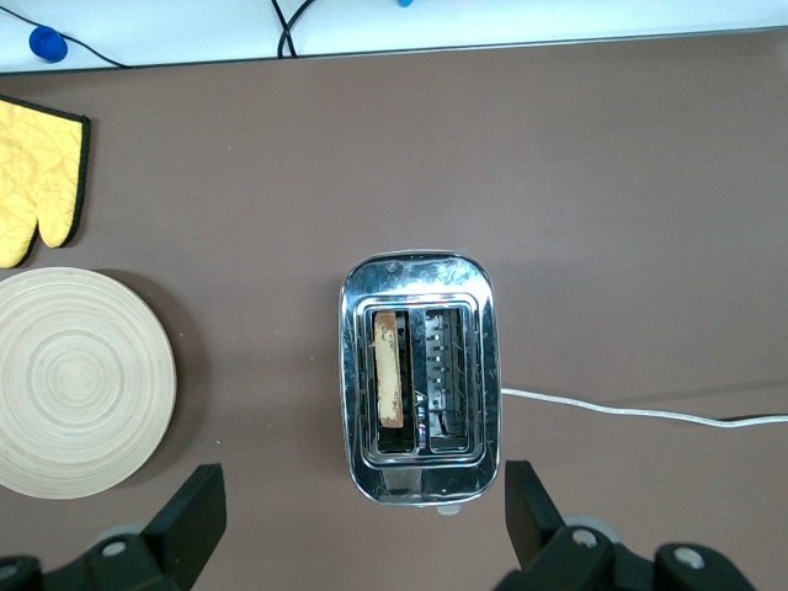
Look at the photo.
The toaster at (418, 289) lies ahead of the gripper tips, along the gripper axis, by 296 mm.
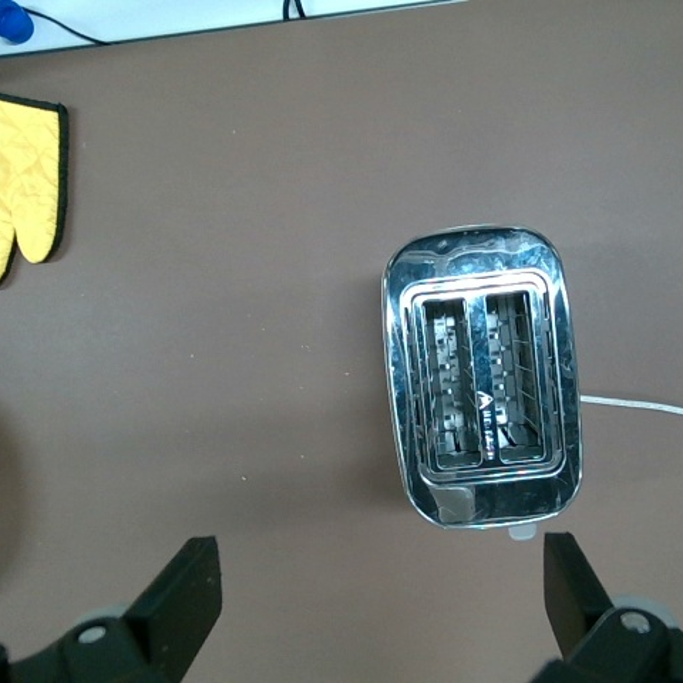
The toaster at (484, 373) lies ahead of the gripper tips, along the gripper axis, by 287 mm.
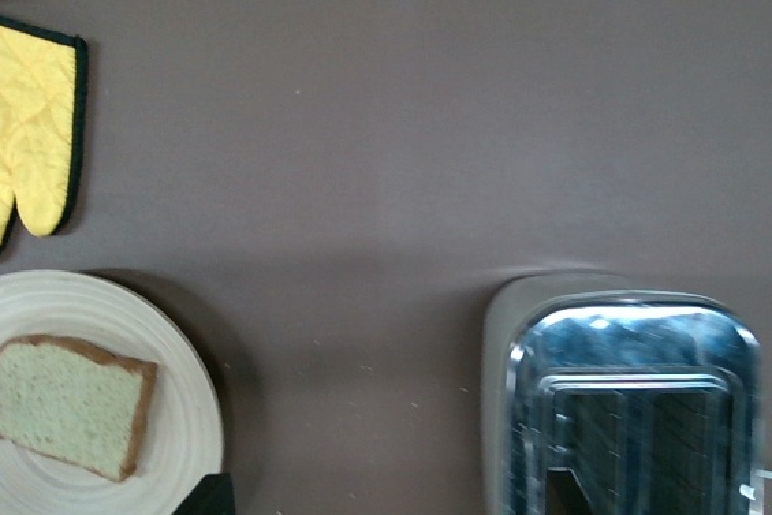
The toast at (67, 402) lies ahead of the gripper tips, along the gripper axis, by 308 mm.
